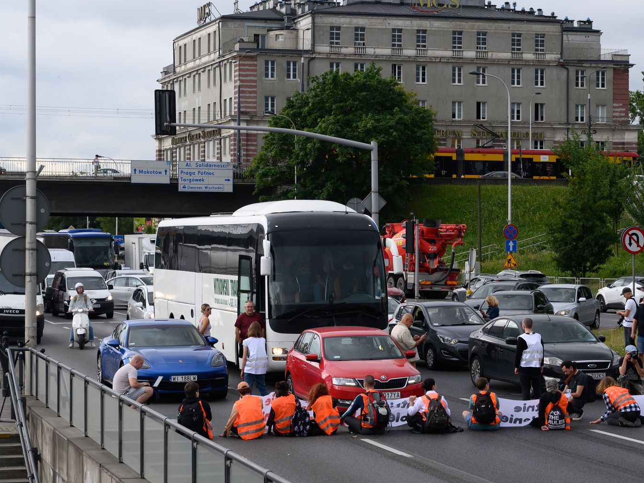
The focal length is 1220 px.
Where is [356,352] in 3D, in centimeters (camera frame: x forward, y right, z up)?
(2058, 58, -188)

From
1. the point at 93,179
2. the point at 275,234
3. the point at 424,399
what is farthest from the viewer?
the point at 93,179

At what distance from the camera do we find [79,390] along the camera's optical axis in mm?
16193

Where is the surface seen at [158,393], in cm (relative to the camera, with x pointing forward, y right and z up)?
(2183, -290, -271)

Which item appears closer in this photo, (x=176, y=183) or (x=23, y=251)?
(x=23, y=251)

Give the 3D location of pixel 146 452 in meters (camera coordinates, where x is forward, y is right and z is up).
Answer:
(12.76, -1.83, -2.19)

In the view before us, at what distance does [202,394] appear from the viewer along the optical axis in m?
22.5

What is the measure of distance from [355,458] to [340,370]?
13.3ft

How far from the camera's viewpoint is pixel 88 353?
32334 mm

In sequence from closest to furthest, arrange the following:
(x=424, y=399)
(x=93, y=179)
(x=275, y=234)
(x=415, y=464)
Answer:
1. (x=415, y=464)
2. (x=424, y=399)
3. (x=275, y=234)
4. (x=93, y=179)

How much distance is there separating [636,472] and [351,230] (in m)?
11.1

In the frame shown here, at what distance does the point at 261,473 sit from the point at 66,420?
8.96m

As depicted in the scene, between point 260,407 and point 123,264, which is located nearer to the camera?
point 260,407

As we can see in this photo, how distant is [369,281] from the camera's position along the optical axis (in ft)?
81.3

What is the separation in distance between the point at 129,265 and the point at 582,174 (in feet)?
95.6

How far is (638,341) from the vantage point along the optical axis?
2522cm

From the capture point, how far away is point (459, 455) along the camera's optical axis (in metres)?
16.2

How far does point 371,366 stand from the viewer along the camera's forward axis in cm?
2004

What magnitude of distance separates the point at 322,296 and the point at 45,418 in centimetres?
800

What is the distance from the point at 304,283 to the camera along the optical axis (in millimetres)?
24312

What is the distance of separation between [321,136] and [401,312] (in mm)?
5043

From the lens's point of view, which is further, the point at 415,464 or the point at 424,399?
the point at 424,399

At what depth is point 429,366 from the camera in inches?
1116
